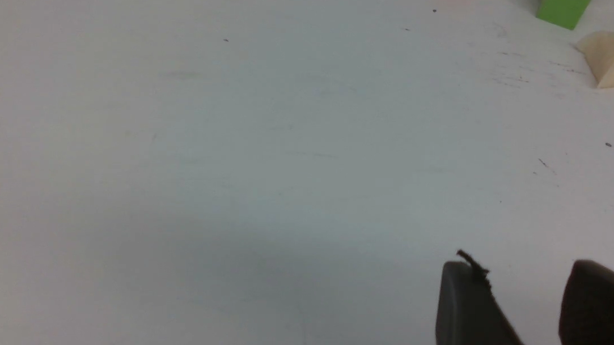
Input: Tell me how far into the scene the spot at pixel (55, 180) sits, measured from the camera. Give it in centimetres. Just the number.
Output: 25
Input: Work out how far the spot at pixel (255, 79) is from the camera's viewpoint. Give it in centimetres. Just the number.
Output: 34
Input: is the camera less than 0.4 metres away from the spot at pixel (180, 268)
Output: yep
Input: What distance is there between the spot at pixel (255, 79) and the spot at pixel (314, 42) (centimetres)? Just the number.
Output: 7
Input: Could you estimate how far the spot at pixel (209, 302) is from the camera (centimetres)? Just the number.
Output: 22
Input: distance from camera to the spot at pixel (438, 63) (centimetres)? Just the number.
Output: 39
